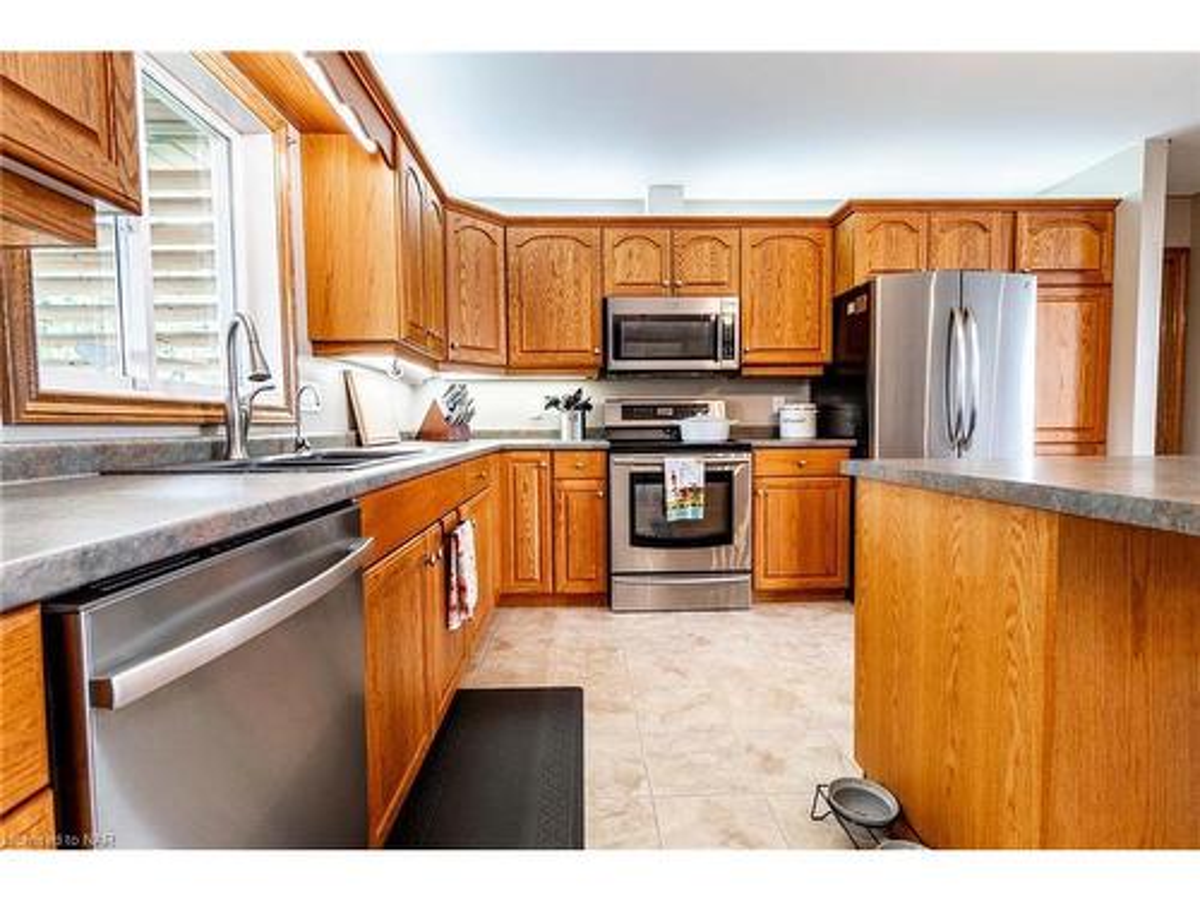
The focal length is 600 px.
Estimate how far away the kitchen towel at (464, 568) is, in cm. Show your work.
Opposite edges: (460, 519), (460, 629)
Physical span ≈ 37.3 cm
Apparent span = 629 − 519 = 110 px
Depth = focal length × physical span / apparent span = 600 × 37.3 / 110 = 203.5 cm
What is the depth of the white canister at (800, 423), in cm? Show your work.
Opposite edges: (777, 421), (817, 421)
Physical span ≈ 24.2 cm
Apparent span = 817 − 777 = 40 px
Depth = focal length × physical span / apparent span = 600 × 24.2 / 40 = 363.0 cm
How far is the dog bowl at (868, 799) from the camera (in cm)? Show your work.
Opposite edges: (826, 786), (900, 816)
Physical span ≈ 18.8 cm
Apparent span = √((900 − 826)² + (816 − 786)²) = 80 px
Depth = focal length × physical span / apparent span = 600 × 18.8 / 80 = 141.0 cm
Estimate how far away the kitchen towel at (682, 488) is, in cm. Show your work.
Opposite edges: (684, 456), (685, 521)
Physical span ≈ 34.4 cm
Apparent span = √((685 − 684)² + (521 − 456)²) = 65 px
Depth = focal length × physical span / apparent span = 600 × 34.4 / 65 = 317.5 cm
